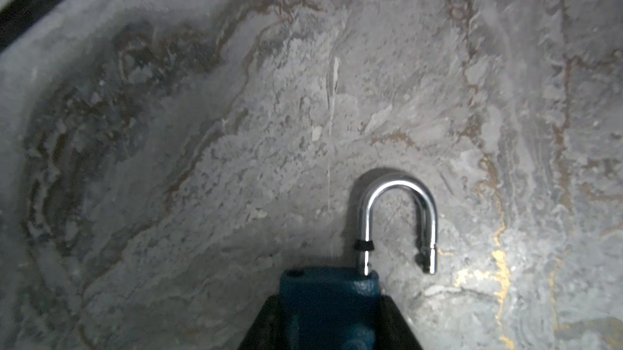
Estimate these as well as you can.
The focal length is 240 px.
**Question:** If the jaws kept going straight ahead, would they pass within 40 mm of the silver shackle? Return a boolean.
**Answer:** false

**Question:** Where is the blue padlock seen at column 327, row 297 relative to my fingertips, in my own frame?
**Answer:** left: 1 mm, up: 14 mm, back: 3 mm

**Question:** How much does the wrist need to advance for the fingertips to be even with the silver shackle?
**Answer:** about 23 mm

